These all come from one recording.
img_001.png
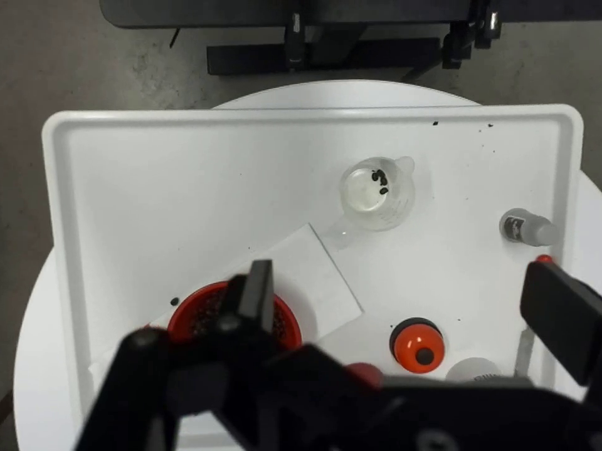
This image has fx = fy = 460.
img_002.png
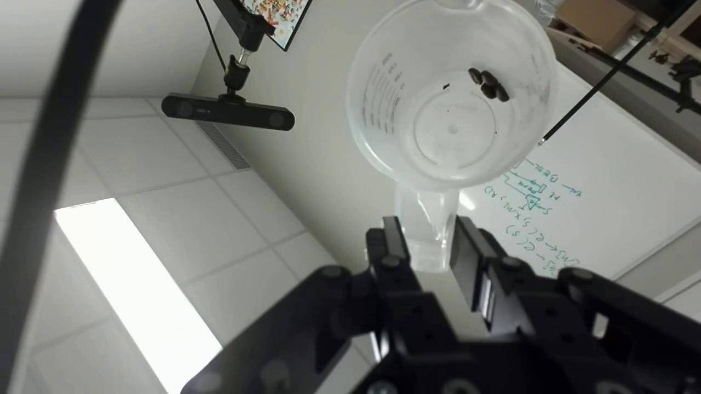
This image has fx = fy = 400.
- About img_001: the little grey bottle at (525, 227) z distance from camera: 55.6 cm
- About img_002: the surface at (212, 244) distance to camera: 240.6 cm
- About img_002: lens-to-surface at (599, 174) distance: 195.1 cm
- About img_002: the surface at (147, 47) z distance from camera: 275.8 cm
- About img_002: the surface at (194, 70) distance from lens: 319.1 cm
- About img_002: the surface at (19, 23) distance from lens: 217.5 cm
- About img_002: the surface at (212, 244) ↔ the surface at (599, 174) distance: 212.2 cm
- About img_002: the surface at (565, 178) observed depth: 202.6 cm
